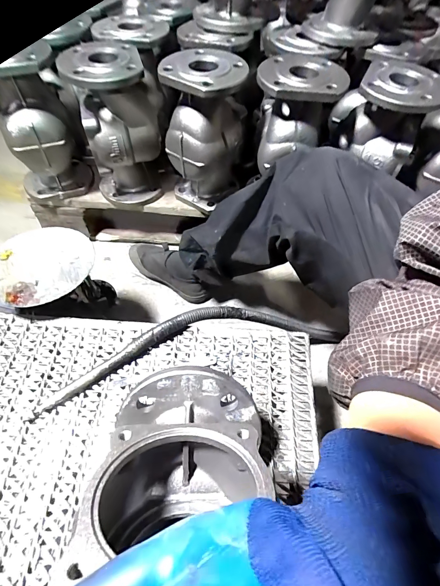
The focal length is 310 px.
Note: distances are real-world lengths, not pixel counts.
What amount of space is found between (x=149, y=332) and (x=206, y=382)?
0.533 feet

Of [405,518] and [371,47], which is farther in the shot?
[371,47]

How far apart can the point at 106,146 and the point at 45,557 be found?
2.134 feet

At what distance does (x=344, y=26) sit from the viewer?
1.970 feet

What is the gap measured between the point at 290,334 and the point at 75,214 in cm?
61.8

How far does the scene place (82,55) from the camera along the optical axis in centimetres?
53.0

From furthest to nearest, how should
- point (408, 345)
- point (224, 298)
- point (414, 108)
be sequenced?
point (224, 298)
point (414, 108)
point (408, 345)

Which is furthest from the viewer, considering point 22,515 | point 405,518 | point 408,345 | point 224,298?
point 224,298

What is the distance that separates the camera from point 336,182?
392 mm

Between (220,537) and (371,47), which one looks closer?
(220,537)

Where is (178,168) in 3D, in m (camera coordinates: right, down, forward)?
(-0.093, -0.278, 0.688)

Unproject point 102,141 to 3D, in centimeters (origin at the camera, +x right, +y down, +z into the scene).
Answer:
(-23.4, -30.1, 61.2)

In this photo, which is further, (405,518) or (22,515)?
(22,515)

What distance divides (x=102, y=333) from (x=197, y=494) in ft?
0.93

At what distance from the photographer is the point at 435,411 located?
171mm

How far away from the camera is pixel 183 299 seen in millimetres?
764

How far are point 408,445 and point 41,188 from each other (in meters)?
0.86

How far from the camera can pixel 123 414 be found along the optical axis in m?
0.33

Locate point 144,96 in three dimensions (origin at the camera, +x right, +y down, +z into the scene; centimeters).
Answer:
(-16.3, -42.3, 66.2)

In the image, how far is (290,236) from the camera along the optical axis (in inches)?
16.82

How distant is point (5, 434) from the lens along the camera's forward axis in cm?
39.4

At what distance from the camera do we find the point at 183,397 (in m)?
0.33

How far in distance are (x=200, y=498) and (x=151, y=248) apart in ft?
2.00
